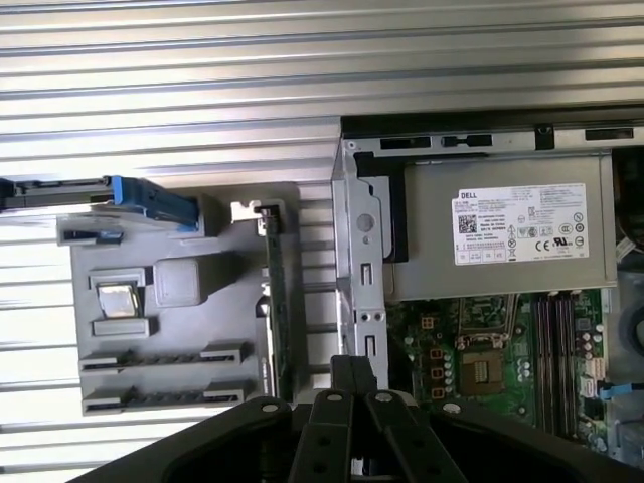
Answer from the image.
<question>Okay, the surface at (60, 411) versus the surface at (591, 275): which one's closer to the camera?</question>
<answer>The surface at (591, 275)</answer>
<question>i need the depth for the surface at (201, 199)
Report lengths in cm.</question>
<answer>Roughly 33.6 cm</answer>
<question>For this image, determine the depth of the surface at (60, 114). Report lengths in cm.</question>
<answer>Roughly 37.6 cm</answer>
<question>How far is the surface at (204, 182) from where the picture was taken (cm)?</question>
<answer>Roughly 37.7 cm</answer>
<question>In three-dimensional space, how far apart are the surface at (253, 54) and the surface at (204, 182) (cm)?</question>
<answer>Roughly 13.0 cm</answer>
